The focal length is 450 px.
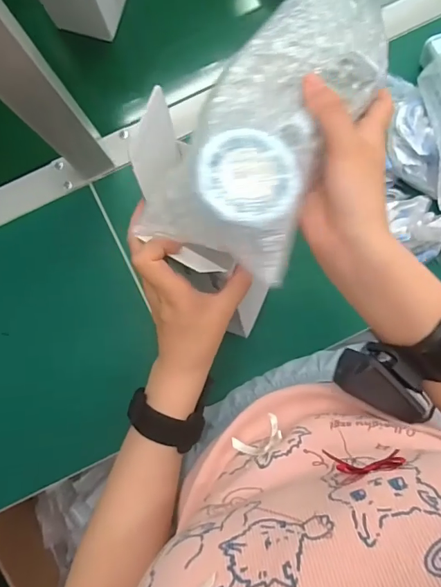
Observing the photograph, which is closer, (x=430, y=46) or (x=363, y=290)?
(x=363, y=290)

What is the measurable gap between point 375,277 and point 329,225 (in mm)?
44

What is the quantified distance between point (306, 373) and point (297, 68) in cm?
28.2

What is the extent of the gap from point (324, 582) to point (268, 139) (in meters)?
0.218

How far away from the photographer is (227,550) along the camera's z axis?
205 mm

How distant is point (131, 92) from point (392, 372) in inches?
37.95

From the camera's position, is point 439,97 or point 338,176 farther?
point 439,97

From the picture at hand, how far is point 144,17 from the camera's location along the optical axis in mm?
931

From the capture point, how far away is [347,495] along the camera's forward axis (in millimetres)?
210

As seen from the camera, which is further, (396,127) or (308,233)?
(396,127)

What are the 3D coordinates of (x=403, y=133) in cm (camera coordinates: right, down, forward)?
(20.0, -17.4, 47.7)

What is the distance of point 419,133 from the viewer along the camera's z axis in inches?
18.63

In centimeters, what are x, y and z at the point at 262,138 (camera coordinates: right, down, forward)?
(2.4, -8.9, 25.5)

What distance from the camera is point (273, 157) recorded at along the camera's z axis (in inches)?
9.99

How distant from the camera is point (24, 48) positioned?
295mm

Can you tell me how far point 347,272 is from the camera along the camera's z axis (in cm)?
28.2

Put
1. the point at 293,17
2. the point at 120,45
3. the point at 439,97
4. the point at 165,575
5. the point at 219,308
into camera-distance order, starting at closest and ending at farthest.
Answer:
1. the point at 165,575
2. the point at 293,17
3. the point at 219,308
4. the point at 439,97
5. the point at 120,45

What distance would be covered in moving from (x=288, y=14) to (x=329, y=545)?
0.929 ft

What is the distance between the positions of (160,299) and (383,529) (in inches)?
7.93

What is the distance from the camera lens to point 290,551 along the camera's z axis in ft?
0.631

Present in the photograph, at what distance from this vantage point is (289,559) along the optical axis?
189 mm

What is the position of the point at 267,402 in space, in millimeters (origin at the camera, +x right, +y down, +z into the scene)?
(38, 87, 358)

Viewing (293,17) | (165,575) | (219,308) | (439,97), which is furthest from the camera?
(439,97)
